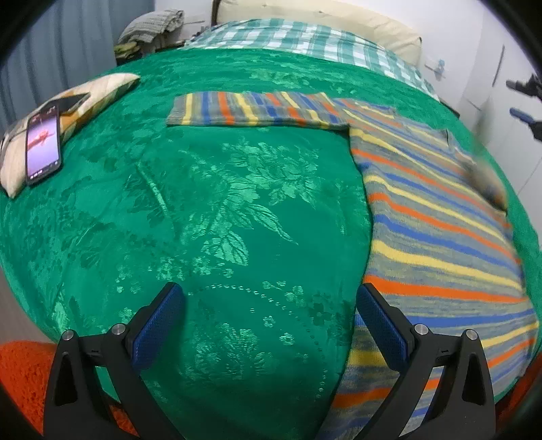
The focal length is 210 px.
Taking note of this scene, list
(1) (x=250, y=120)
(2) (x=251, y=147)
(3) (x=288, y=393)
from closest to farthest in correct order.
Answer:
(3) (x=288, y=393) → (2) (x=251, y=147) → (1) (x=250, y=120)

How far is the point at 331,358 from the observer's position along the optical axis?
0.10 meters

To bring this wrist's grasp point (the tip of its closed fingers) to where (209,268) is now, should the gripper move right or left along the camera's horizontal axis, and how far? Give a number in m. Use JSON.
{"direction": "left", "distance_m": 0.037}

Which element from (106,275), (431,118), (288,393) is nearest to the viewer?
(288,393)

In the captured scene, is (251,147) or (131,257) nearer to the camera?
(131,257)

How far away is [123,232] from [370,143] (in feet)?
0.91

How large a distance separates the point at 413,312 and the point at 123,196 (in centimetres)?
25.3

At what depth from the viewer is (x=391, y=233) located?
15.0 cm

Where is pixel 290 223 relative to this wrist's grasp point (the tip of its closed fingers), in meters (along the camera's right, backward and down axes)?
(0.017, -0.024, -0.036)

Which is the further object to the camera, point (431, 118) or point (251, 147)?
point (431, 118)

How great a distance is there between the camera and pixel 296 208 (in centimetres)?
16.4

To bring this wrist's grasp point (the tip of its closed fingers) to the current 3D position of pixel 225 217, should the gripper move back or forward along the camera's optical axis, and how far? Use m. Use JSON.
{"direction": "forward", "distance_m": 0.021}

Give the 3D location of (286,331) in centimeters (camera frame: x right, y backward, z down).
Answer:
(1.0, -11.1, 6.3)

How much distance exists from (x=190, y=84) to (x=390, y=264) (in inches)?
16.96

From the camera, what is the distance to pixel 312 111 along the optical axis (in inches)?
10.09

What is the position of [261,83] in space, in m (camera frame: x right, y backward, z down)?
(-0.014, -0.339, -0.275)

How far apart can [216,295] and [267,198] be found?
0.280 ft

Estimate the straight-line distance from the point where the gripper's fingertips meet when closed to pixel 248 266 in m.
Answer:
0.01

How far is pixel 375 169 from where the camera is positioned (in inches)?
7.83

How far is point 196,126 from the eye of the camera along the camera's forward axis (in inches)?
8.84

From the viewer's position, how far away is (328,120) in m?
0.25

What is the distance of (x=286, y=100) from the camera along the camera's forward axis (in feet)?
0.94

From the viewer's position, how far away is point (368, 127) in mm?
262

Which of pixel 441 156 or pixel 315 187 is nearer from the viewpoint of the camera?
pixel 315 187

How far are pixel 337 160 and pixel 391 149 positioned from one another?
0.09 meters

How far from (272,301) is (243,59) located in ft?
2.24

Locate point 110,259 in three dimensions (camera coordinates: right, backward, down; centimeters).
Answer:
(-11.4, -11.9, 2.5)
